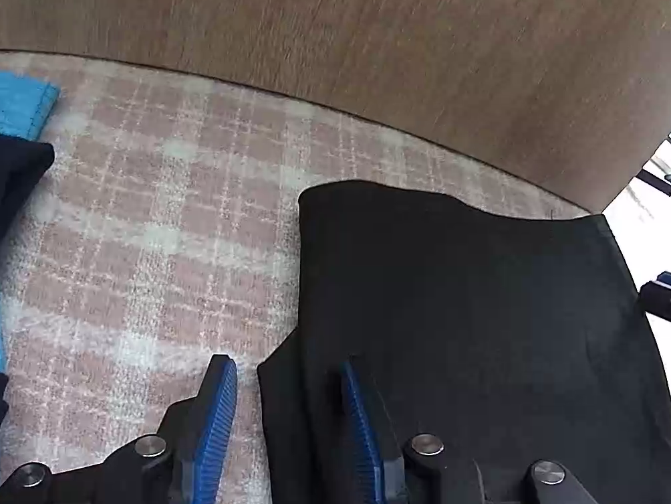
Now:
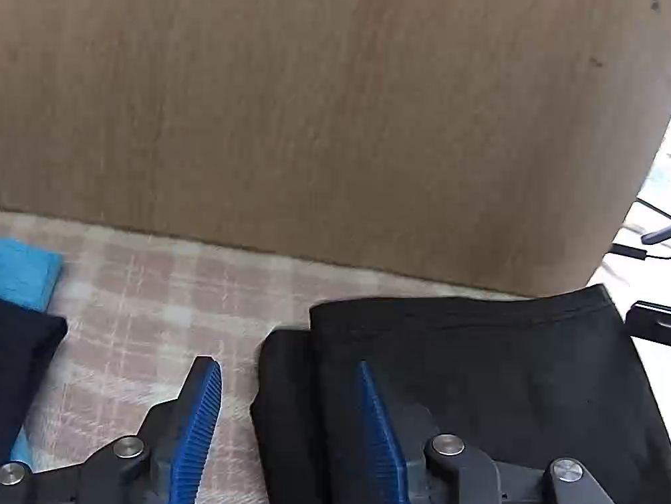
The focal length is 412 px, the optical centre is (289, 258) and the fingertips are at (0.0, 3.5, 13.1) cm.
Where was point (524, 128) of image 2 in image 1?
[576, 12]
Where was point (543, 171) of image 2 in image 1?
[590, 65]
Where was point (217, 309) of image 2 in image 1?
[225, 148]
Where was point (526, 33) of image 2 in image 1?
out of view
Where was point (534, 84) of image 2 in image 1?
out of view
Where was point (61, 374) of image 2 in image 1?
[42, 211]
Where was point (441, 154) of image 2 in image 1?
[484, 20]
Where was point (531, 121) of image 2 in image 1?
[585, 7]
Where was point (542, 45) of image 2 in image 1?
out of view
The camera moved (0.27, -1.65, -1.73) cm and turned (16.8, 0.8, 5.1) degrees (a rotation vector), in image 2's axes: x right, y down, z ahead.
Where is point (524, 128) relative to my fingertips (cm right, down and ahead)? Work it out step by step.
In image 1: (576, 12)
Lens distortion: too large to triangulate
Depth: about 18.6 cm
Right of the camera: about 12.5 cm
Down from the camera: about -6.9 cm
From the fingertips = (right, down, depth) - fingertips = (12.5, -6.9, 18.6) - (0.0, 3.5, 13.1) = (12.5, -10.4, 5.5) cm
If I closed now, would that point be between the fingertips? no
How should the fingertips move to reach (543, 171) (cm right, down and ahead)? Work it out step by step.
In image 1: (590, 65)
Lens distortion: too large to triangulate
Depth: about 20.1 cm
Right of the camera: about 14.6 cm
Down from the camera: about -5.0 cm
From the fingertips = (right, down, depth) - fingertips = (14.6, -5.0, 20.1) - (0.0, 3.5, 13.1) = (14.6, -8.5, 7.0) cm
If I closed now, would that point be between the fingertips? no
